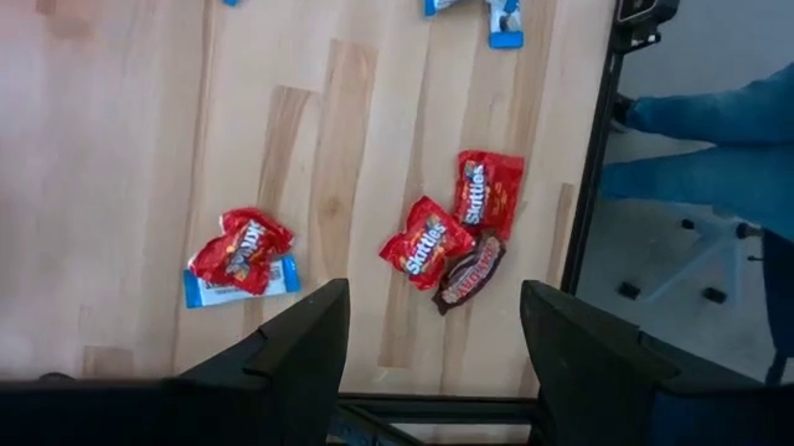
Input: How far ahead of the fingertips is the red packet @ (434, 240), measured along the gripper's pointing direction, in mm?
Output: The along-axis distance from the fingertips to the red packet @ (434, 240) works out to 244 mm.
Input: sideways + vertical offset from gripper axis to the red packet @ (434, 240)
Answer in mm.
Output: The in-plane displacement from the gripper axis to the red packet @ (434, 240) amounts to 20 mm right and 82 mm down.
